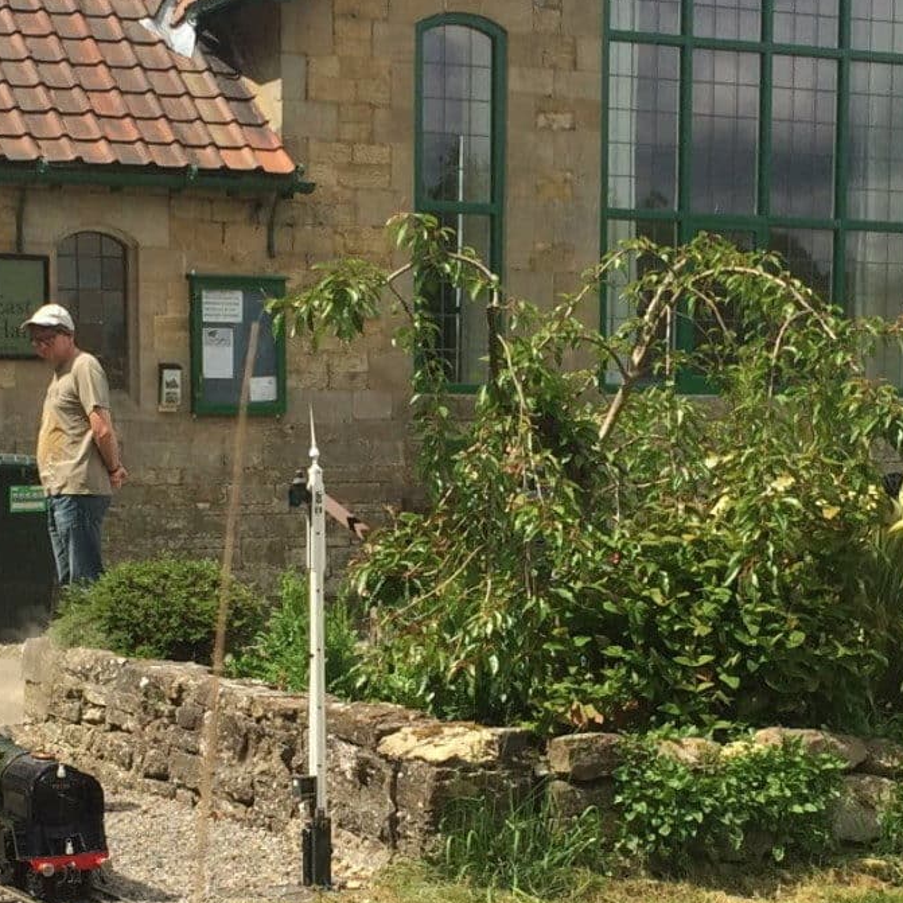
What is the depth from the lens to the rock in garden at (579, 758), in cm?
742.6
